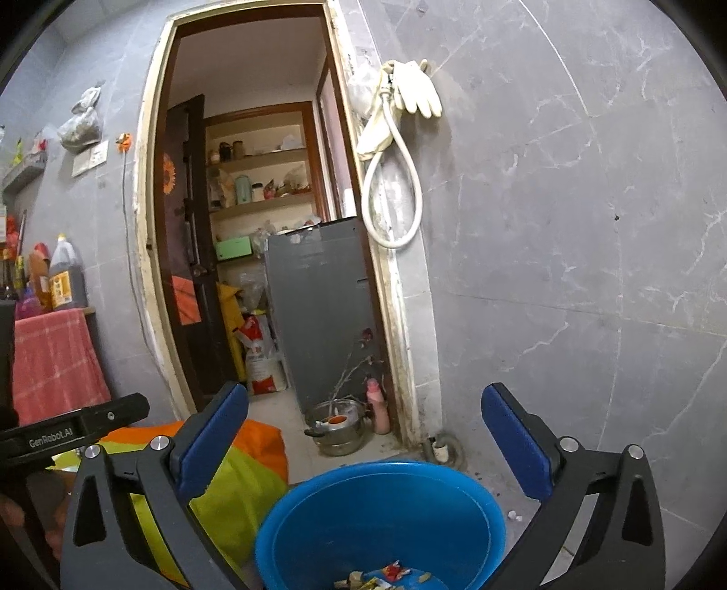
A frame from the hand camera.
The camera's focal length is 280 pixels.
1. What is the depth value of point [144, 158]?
roughly 58 cm
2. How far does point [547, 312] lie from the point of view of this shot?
roughly 42 cm
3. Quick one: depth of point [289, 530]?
roughly 25 cm
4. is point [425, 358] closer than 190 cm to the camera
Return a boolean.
true
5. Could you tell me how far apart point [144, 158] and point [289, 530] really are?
roughly 99 cm
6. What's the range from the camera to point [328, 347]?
roughly 117 cm
